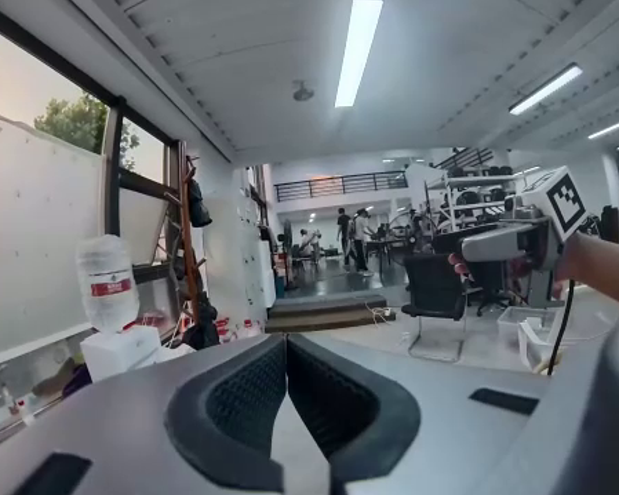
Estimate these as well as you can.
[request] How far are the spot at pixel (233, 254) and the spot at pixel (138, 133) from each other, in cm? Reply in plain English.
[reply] A string stretched from the spot at pixel (233, 254) to the spot at pixel (138, 133) would measure 158.2 centimeters.
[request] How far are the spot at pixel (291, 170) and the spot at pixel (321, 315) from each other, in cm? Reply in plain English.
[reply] A string stretched from the spot at pixel (291, 170) to the spot at pixel (321, 315) would measure 310.2 centimeters.
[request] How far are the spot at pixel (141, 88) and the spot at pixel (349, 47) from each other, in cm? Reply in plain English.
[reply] A string stretched from the spot at pixel (141, 88) to the spot at pixel (349, 47) would measure 166.0 centimeters.
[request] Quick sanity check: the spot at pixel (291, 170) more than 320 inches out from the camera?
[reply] no
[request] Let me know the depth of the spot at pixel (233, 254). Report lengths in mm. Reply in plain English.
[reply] The z-distance from the camera to the spot at pixel (233, 254) is 2053 millimeters.
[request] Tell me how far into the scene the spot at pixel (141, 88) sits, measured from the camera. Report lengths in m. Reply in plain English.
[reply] The camera is separated from the spot at pixel (141, 88) by 1.081 meters.
